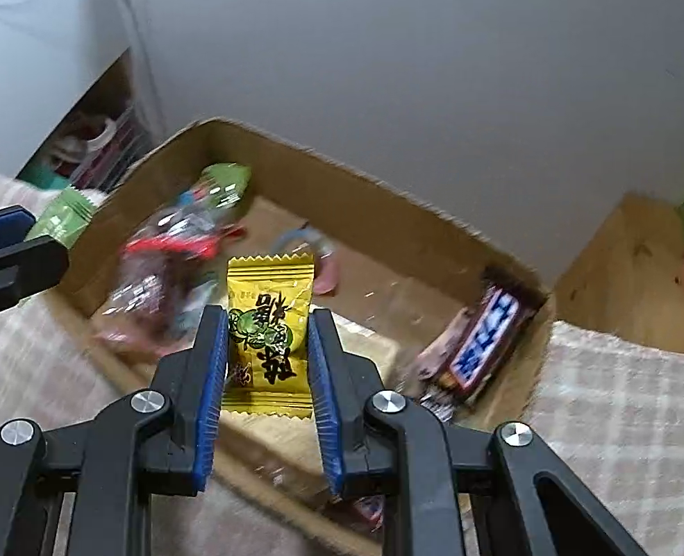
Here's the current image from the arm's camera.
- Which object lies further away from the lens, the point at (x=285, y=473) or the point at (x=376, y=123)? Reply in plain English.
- The point at (x=376, y=123) is deeper.
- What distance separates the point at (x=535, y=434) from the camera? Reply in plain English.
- Around 75 mm.
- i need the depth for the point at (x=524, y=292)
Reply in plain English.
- That's 226 mm.
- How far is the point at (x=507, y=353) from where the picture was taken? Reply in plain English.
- It's roughly 231 mm from the lens.
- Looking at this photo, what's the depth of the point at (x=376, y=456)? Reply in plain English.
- Its depth is about 75 mm.
